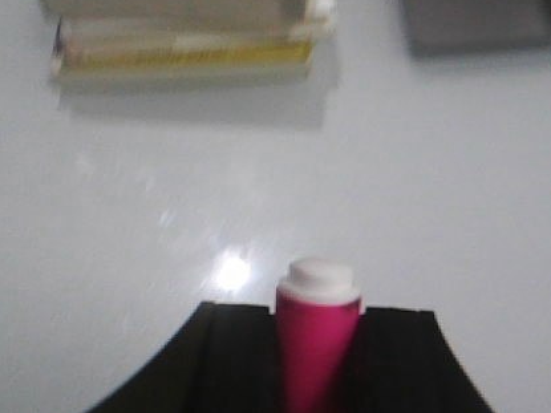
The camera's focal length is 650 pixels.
From the lens, the point at (117, 199) is about 36 cm away.
Going straight from the point at (21, 52) to the point at (433, 258) covers 28 cm.
The range offset of the point at (389, 140) beyond the point at (543, 372) is 7 cm.
